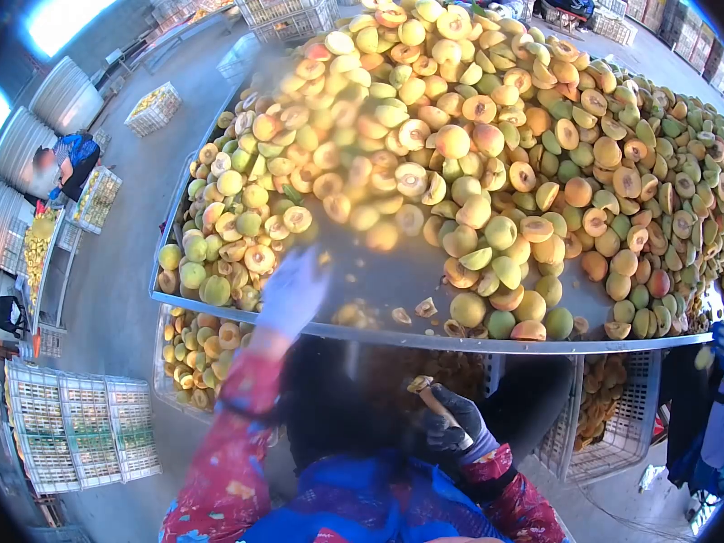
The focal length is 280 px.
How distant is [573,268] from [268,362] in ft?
1.903

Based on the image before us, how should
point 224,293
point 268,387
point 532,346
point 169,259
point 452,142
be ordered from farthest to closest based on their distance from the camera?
point 169,259 → point 224,293 → point 452,142 → point 532,346 → point 268,387

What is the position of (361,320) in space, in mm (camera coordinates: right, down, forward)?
(-1, 88, 493)

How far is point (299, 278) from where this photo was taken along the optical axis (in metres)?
0.362

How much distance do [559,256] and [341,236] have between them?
0.437m

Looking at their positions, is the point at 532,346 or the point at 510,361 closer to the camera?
the point at 532,346

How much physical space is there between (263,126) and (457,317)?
1.840 feet

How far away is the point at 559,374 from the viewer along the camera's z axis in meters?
0.395

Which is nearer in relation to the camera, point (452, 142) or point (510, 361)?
point (452, 142)

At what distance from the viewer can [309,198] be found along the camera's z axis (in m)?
0.615

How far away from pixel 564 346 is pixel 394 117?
518 mm

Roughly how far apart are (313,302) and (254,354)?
0.350 feet

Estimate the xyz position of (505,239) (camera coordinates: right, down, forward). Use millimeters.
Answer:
(240, -54, 421)

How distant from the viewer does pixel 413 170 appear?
0.474 meters

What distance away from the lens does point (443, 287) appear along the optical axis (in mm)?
495

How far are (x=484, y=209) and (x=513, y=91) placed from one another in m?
0.268

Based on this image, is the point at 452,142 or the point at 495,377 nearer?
the point at 452,142

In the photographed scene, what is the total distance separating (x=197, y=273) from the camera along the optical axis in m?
0.539

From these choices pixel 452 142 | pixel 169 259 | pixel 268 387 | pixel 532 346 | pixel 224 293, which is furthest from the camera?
pixel 169 259

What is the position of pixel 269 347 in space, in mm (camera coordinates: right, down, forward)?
(-120, 98, 335)

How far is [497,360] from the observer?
21.08 inches

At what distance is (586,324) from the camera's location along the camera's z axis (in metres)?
0.391

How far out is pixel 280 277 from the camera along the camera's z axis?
14.49 inches
